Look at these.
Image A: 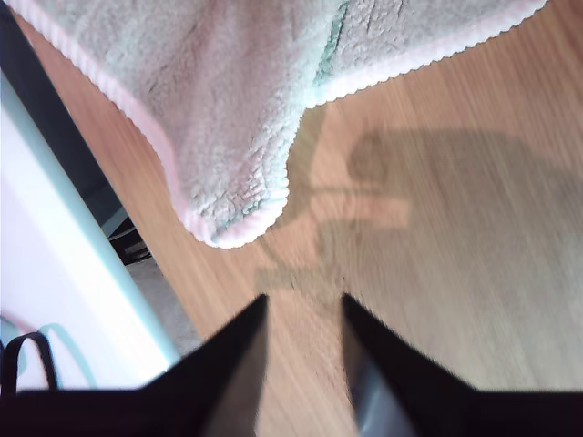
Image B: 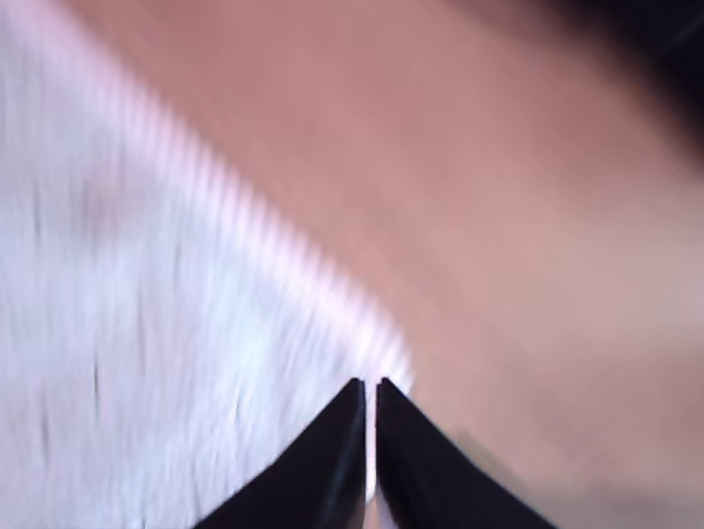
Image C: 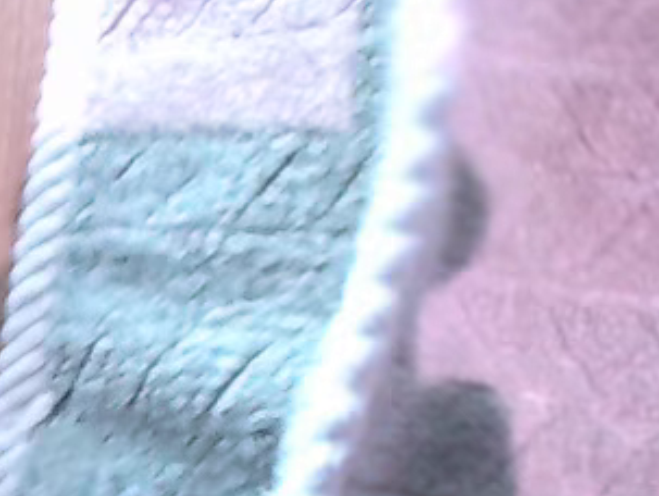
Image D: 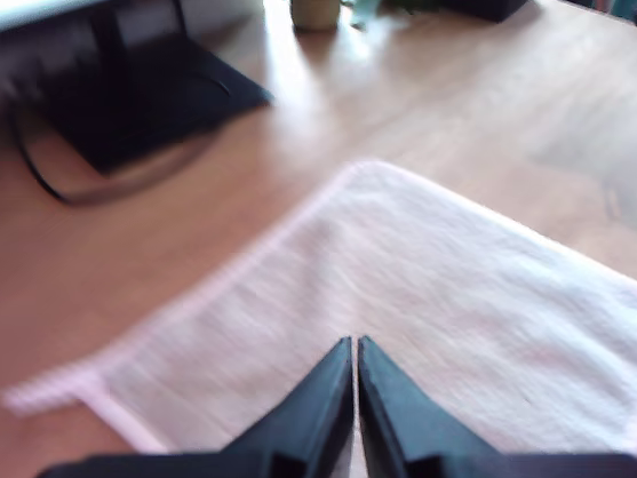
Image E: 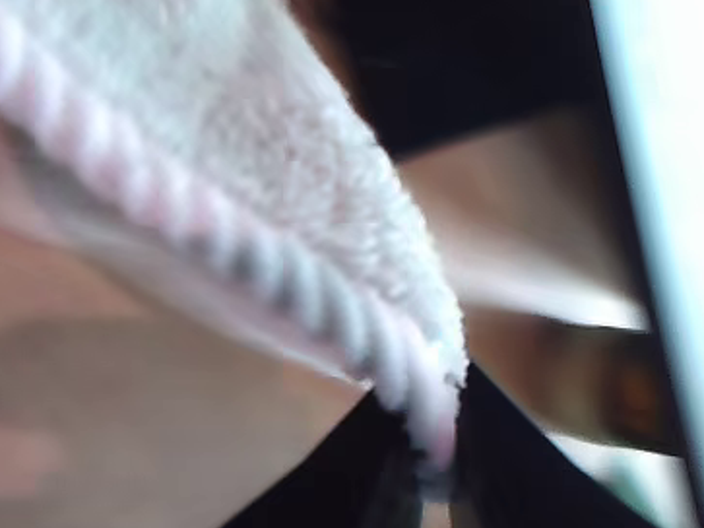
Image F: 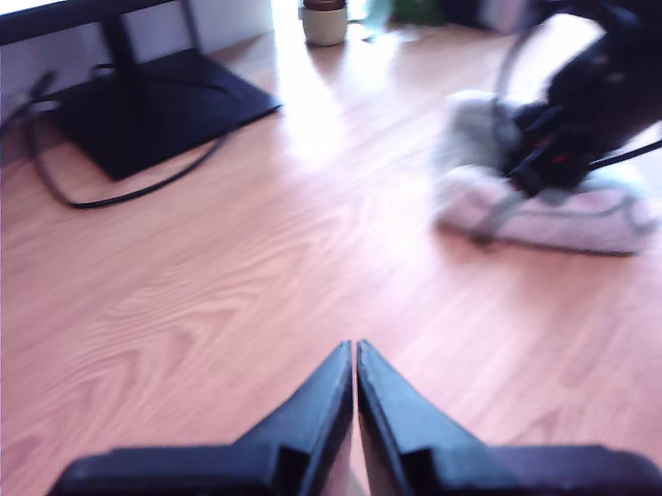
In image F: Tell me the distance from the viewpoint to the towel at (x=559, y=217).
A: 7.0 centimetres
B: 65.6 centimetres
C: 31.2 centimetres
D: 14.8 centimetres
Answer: C
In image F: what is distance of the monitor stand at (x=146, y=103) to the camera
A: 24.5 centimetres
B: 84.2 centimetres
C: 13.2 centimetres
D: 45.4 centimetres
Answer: D
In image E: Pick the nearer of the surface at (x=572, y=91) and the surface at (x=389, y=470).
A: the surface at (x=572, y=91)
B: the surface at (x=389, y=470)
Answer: B
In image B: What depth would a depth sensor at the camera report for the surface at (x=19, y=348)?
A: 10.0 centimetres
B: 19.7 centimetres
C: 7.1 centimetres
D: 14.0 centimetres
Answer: B
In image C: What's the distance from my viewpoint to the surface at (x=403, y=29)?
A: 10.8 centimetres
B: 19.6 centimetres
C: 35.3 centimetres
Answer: B
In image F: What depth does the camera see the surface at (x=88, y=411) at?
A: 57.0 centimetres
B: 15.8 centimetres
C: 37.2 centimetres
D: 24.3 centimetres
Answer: D
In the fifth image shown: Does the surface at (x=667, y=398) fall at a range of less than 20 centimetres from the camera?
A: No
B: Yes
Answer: A
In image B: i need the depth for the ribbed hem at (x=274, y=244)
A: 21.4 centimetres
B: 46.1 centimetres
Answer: A
